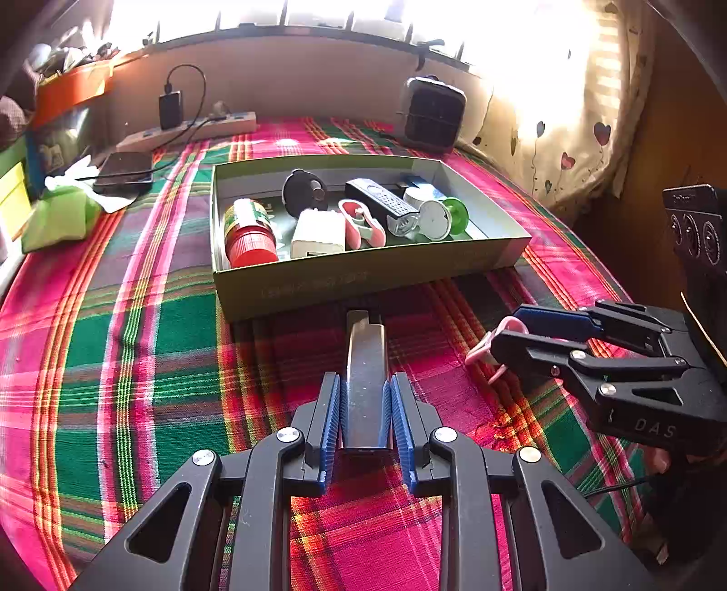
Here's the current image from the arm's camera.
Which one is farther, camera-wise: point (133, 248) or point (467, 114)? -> Point (467, 114), I'd say.
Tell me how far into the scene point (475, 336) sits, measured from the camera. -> Looks like 165 mm.
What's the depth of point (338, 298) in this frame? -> Depth: 159 mm.
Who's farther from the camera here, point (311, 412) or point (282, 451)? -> My answer is point (311, 412).
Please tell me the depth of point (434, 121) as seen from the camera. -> 382 mm from the camera.
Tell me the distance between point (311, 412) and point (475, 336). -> Straight line: 117 mm.
